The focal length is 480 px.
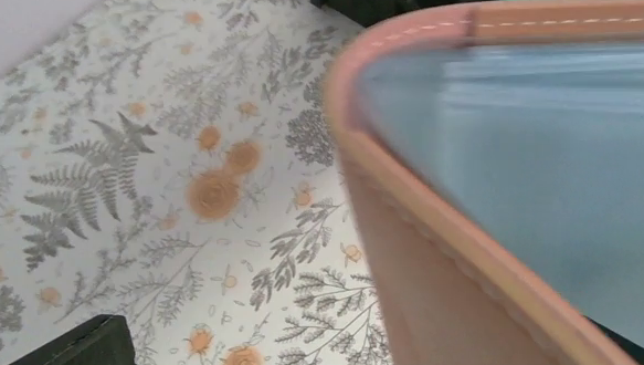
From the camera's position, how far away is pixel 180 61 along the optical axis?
473 millimetres

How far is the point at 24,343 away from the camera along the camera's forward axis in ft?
1.241

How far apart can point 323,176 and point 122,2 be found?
303mm

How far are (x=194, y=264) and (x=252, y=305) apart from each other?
59 mm

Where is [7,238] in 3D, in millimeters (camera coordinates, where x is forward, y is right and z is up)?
(415, -270, -48)

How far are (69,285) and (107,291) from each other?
3.4 cm

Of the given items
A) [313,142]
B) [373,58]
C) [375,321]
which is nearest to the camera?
[373,58]

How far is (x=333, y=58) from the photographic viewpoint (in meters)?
0.459

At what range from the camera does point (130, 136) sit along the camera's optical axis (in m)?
0.444

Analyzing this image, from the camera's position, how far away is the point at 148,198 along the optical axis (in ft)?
1.370

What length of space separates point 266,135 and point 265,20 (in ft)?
0.438

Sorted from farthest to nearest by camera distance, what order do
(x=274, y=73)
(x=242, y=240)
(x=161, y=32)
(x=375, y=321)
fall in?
1. (x=161, y=32)
2. (x=274, y=73)
3. (x=242, y=240)
4. (x=375, y=321)

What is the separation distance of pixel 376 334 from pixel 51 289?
0.865 feet

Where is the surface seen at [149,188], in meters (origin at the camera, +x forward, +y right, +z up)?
(0.421, -0.150, -0.005)

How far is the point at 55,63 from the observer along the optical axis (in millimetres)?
485

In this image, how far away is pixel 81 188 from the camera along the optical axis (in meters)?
0.427

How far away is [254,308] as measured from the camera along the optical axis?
0.374m

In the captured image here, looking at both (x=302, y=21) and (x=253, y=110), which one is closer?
(x=253, y=110)

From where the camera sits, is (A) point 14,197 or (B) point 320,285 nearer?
(B) point 320,285

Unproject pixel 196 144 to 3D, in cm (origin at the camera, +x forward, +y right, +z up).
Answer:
(43.5, -11.4, 3.5)

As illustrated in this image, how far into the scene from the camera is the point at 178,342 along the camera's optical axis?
36.8 centimetres

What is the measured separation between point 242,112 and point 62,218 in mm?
181
